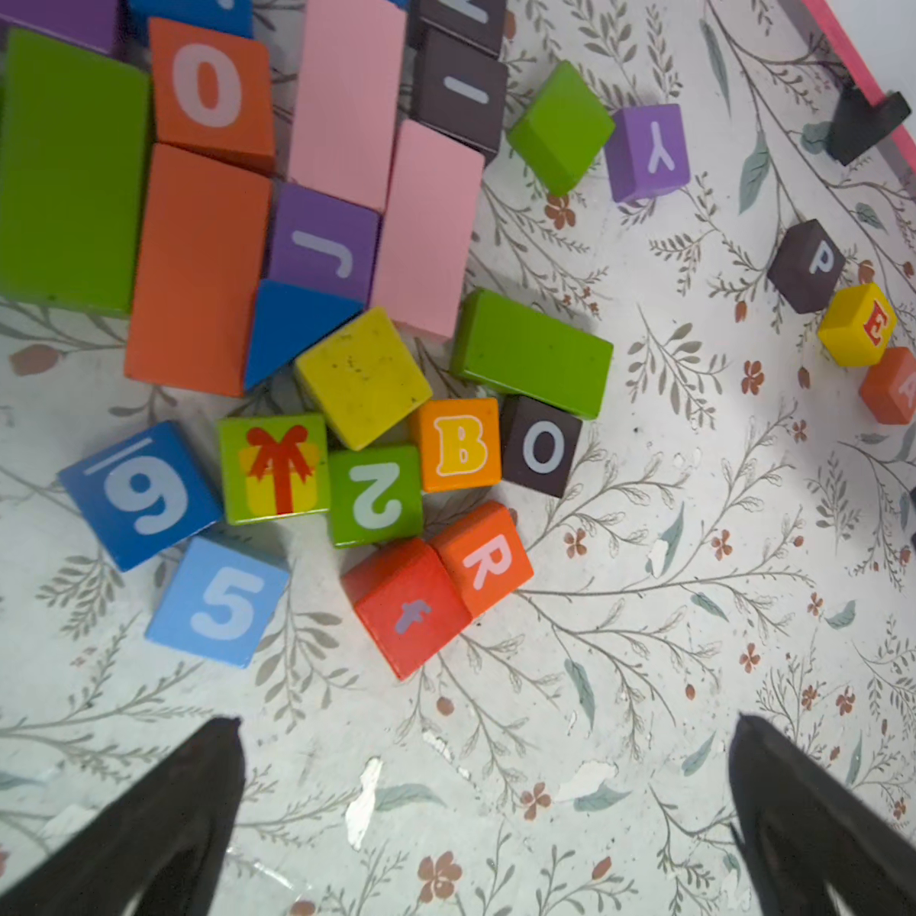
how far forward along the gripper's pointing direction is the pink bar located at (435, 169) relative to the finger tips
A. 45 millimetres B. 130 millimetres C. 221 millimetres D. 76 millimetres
B. 130 millimetres
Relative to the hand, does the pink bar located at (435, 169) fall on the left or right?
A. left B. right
A. left
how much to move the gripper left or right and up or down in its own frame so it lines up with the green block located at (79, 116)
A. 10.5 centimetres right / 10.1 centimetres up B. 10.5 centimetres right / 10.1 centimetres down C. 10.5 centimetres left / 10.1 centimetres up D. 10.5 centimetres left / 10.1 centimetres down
C. 10.5 centimetres left / 10.1 centimetres up
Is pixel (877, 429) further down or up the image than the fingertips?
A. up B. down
A. up
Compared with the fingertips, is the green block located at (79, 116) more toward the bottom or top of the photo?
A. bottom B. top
B. top
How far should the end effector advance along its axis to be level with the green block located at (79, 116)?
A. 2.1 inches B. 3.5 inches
B. 3.5 inches
